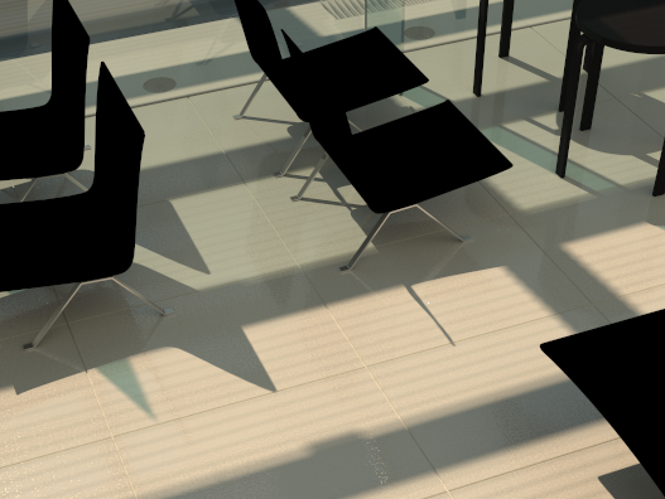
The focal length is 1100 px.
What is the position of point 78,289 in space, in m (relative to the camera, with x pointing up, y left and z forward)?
(-0.19, 1.20, 5.35)

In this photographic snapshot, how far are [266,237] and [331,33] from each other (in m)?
1.85

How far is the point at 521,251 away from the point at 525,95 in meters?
1.59

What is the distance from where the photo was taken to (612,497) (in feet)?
13.6

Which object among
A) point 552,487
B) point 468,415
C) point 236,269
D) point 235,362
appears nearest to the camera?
point 552,487

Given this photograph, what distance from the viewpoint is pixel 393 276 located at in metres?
5.38

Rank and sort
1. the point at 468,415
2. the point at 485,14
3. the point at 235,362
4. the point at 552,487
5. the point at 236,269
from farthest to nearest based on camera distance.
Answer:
the point at 485,14, the point at 236,269, the point at 235,362, the point at 468,415, the point at 552,487

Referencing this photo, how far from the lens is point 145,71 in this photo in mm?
6736

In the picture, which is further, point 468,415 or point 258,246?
point 258,246

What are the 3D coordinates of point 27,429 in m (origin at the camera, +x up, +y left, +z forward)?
(-0.73, 1.27, 4.54)

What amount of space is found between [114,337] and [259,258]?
863 mm

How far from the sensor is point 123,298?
17.3 feet

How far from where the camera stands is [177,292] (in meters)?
5.31

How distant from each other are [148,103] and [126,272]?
1664 millimetres

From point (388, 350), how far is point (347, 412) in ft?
1.45

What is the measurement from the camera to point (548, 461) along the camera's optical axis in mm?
4319

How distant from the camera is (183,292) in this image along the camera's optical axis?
531cm

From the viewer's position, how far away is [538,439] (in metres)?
4.43

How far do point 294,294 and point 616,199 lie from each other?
5.92 ft

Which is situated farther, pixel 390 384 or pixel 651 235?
pixel 651 235

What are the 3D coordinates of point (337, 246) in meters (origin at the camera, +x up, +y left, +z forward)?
(0.01, -0.02, 5.60)

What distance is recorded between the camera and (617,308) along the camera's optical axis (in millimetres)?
5142
